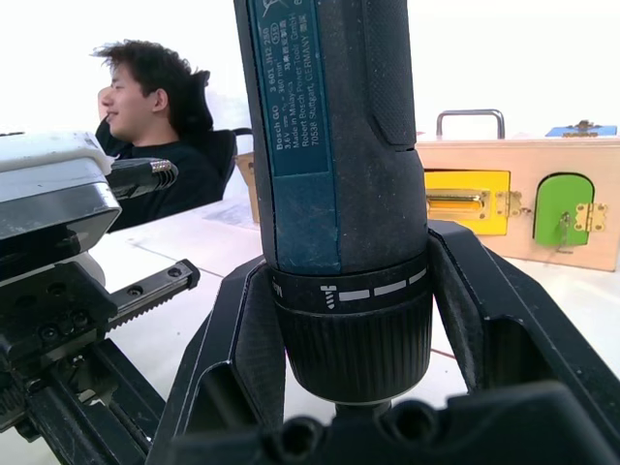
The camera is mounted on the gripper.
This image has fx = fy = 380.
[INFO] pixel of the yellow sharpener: Not in frame.
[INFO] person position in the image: (155,108)
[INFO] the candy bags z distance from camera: Not in view.
